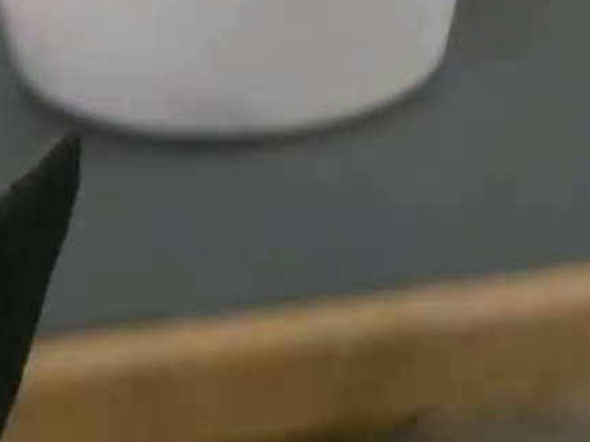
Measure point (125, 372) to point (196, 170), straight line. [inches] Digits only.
2.7

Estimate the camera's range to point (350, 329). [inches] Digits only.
6.2

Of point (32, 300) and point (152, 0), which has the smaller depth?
point (32, 300)

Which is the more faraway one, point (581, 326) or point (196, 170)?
point (196, 170)

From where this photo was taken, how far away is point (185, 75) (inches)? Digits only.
8.0

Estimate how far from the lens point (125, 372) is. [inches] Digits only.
5.9

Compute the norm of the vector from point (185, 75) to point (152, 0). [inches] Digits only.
0.8

